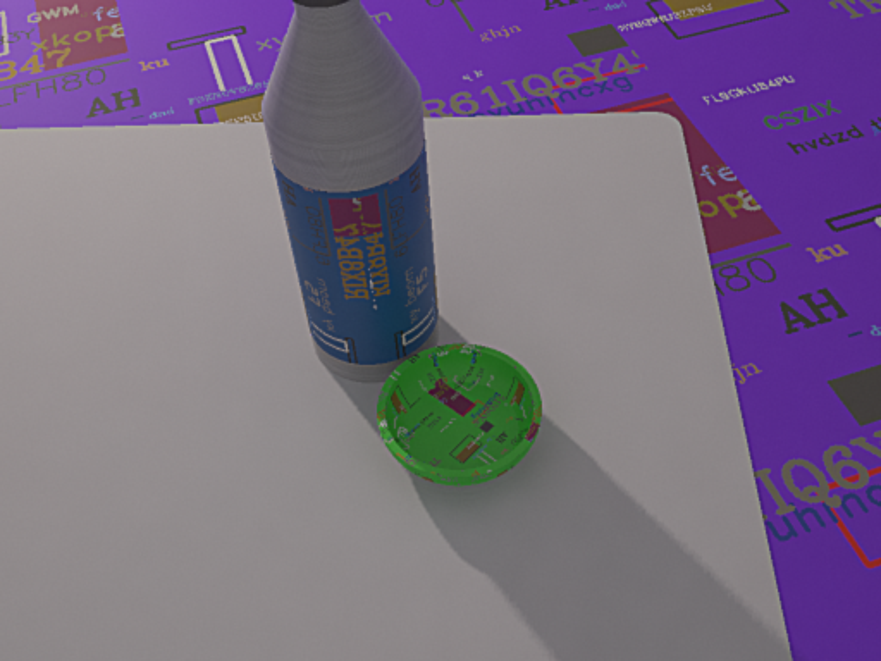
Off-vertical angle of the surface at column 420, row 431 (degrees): 90 degrees
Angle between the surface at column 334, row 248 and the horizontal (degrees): 90 degrees
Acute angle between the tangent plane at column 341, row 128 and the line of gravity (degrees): 26 degrees
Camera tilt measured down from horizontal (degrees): 49 degrees
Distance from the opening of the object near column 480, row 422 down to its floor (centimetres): 1.7 centimeters
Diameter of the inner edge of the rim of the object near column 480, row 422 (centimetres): 7.1 centimeters
